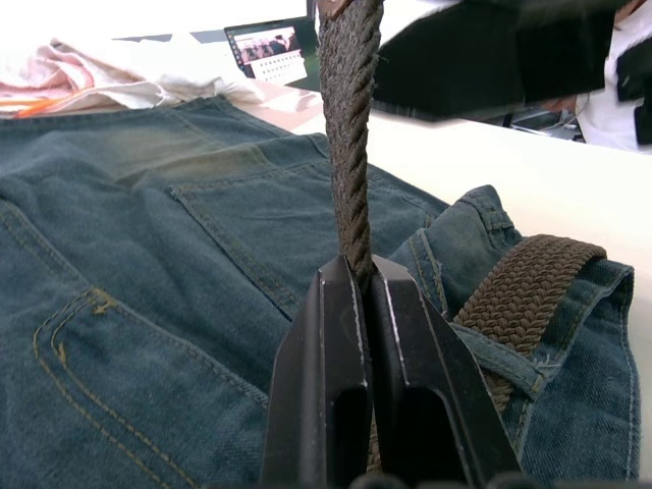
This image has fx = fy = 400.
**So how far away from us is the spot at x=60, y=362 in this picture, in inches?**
6.0 in

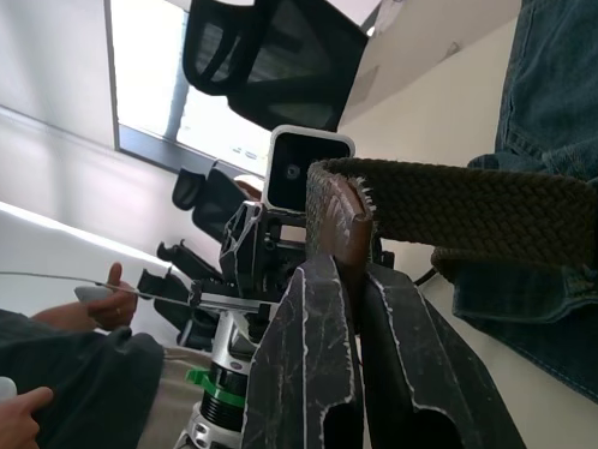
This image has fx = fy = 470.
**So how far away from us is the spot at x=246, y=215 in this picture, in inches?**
9.6 in

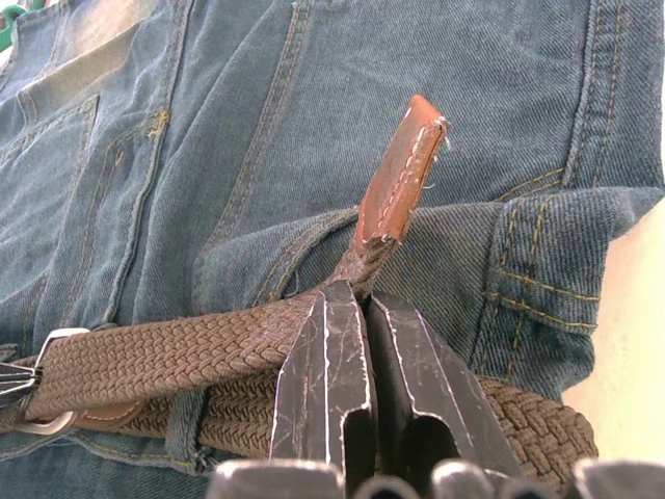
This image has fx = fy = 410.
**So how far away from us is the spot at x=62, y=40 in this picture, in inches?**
14.9 in

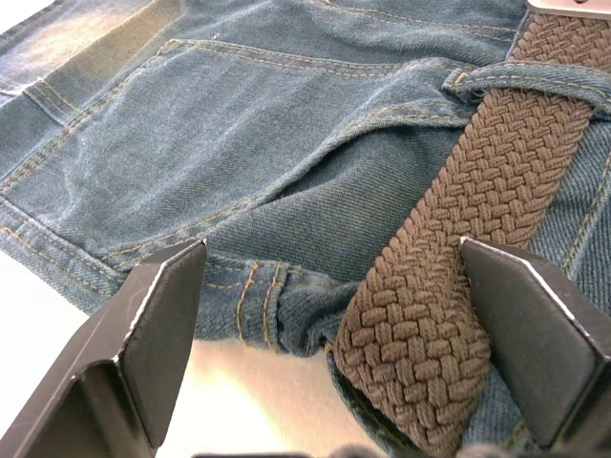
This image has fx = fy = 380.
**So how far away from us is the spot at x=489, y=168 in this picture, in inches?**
4.3 in

